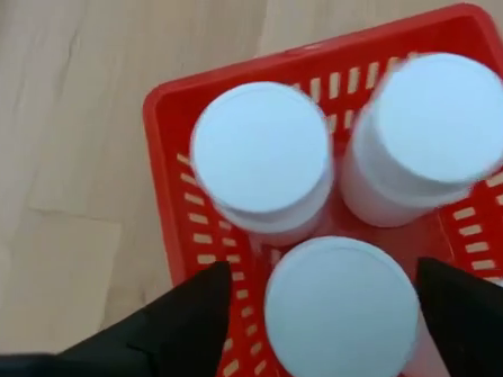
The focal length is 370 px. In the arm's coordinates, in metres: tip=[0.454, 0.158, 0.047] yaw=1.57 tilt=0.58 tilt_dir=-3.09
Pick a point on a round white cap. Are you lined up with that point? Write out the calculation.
Round white cap: at (341, 299)
Spot straight below the gripper: (321, 270)
Gap right in the image ~ 0.003 m
Gap up in the image ~ -0.008 m
Image right, in the arm's axes = (cos(yaw), sin(yaw)) = (cos(1.57), sin(1.57)) = (0.001, 1.000)
Image up, in the arm's axes = (-sin(yaw), cos(yaw)) = (-1.000, 0.001)
Move = gap right * image right + gap up * image up = 0.003 * (0.001, 1.000) + (-0.008) * (-1.000, 0.001) = (0.008, 0.003) m
New position = tip + move = (0.454, 0.158) + (0.008, 0.003) = (0.462, 0.161) m
Distance to move = sqrt(0.008**2 + 0.003**2) = 0.009 m
Lined up (within 0.02 m)? 0.009 < 0.02, so yes
